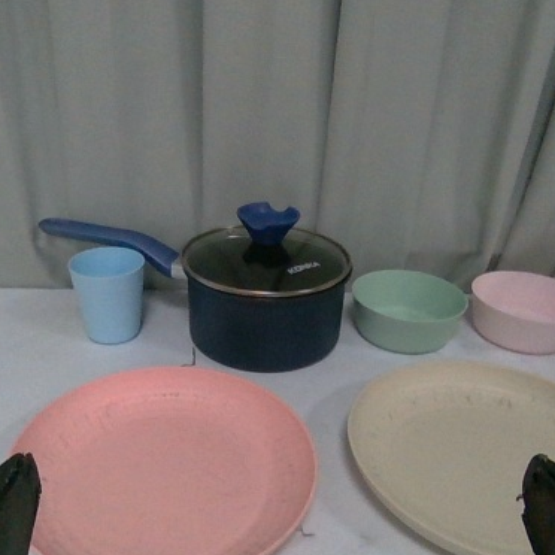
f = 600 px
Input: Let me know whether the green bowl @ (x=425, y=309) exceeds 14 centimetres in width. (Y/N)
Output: N
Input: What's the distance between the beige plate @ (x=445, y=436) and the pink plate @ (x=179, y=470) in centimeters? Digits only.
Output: 22.0
